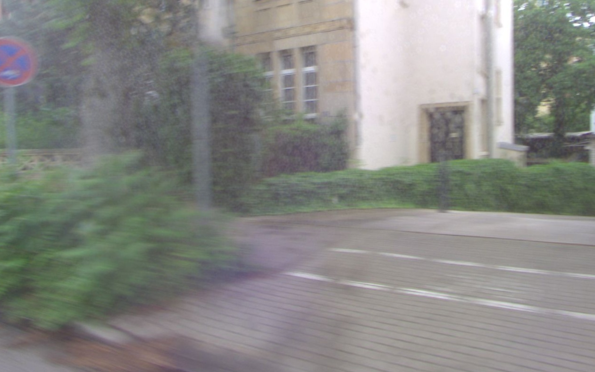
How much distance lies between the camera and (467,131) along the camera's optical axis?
1806cm

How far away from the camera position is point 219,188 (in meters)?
8.88

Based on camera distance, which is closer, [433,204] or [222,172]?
[222,172]

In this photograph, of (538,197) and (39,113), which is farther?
(538,197)

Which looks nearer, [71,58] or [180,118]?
[180,118]

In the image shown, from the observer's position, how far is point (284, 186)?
9.80 meters

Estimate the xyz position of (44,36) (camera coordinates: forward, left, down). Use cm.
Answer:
(925, 499, -284)

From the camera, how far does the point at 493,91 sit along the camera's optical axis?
1961cm

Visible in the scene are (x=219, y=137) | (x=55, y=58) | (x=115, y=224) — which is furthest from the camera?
(x=55, y=58)

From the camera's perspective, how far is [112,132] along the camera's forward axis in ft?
18.1

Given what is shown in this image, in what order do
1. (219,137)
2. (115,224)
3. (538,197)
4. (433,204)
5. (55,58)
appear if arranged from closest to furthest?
(115,224) → (219,137) → (55,58) → (433,204) → (538,197)

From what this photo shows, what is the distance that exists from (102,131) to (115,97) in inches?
16.8

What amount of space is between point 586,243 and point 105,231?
588 cm

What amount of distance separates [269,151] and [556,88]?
24.6m

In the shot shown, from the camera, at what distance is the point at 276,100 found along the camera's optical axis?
1537cm

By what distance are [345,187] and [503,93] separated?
48.2ft

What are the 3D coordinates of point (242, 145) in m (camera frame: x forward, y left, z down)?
(8.89, 1.04, -0.75)

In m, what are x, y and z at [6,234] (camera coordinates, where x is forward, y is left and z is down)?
(5.04, 3.03, 0.48)

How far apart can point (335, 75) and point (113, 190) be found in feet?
34.3

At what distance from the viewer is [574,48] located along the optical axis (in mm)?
25383

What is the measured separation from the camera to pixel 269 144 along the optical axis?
43.5 ft

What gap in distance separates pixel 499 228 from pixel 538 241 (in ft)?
3.96

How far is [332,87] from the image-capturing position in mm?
14294
